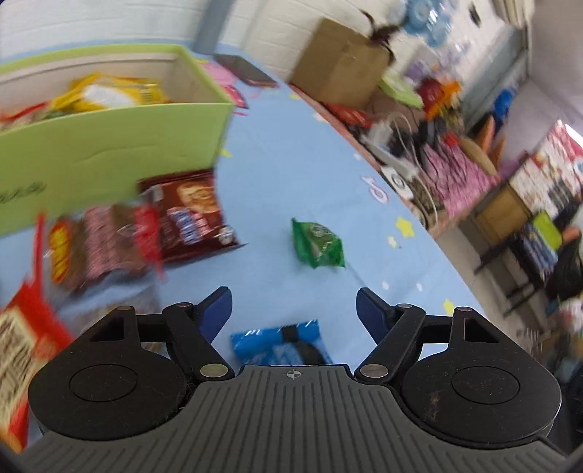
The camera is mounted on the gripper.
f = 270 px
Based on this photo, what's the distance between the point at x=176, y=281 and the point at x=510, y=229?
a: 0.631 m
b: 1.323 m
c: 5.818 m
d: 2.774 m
d: 2.774 m
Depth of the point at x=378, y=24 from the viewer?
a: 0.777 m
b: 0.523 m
a: 0.777 m
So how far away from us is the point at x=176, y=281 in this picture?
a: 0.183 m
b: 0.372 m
a: 0.183 m
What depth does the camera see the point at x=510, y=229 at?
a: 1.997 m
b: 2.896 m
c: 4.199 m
a: 1.997 m
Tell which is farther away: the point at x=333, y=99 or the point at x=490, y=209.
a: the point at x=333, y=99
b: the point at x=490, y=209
b: the point at x=490, y=209
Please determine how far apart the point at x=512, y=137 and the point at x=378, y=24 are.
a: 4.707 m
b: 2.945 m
b: 2.945 m
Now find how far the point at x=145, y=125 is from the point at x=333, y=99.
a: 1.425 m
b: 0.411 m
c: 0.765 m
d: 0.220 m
c: 0.765 m
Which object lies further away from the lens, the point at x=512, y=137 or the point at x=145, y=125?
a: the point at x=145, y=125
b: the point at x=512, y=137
b: the point at x=512, y=137
